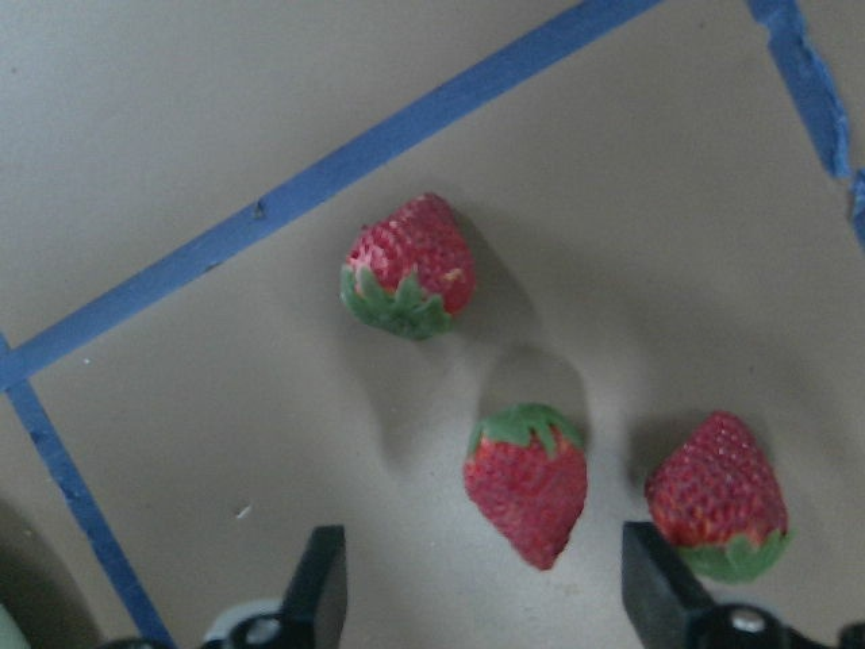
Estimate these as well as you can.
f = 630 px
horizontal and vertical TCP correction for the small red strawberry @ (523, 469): Right 0.9cm, then up 2.5cm.
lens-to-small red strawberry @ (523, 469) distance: 14.9cm.
